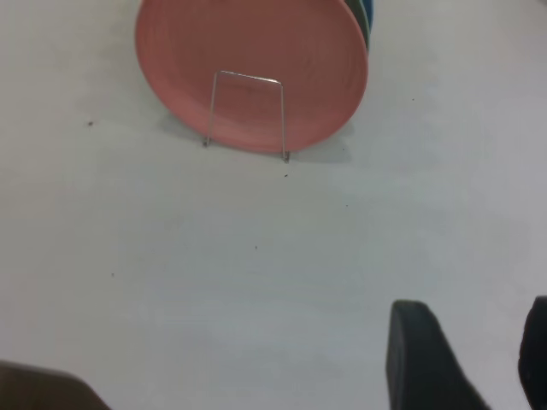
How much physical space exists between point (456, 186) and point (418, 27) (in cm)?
23.4

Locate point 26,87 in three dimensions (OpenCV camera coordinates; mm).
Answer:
(-252, -127, 545)

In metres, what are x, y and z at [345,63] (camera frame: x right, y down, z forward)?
(0.069, -0.132, 0.472)

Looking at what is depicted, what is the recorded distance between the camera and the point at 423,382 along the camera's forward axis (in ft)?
0.287

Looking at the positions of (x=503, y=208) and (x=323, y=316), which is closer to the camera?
(x=323, y=316)

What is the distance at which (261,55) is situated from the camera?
1.620 ft

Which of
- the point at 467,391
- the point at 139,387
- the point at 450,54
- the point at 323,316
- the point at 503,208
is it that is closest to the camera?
the point at 467,391

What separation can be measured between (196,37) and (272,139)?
12.1 centimetres

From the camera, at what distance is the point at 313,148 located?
0.536 meters

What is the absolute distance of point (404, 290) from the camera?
0.463 metres

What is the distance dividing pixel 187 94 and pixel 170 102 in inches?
0.76

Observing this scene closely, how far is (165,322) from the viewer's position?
0.429 m

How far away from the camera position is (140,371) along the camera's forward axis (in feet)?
1.340

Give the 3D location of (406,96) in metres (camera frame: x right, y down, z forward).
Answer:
(0.153, -0.127, 0.585)

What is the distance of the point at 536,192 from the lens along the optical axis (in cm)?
53.0

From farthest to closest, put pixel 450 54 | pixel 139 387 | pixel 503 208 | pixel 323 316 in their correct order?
pixel 450 54
pixel 503 208
pixel 323 316
pixel 139 387

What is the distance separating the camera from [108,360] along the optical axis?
411mm

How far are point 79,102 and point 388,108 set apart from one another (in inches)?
12.91

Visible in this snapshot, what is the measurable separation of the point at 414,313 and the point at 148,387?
334 millimetres

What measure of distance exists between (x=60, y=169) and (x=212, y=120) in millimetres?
152

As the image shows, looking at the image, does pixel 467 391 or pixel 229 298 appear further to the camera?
pixel 229 298

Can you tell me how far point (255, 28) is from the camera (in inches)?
18.81

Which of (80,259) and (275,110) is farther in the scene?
(275,110)
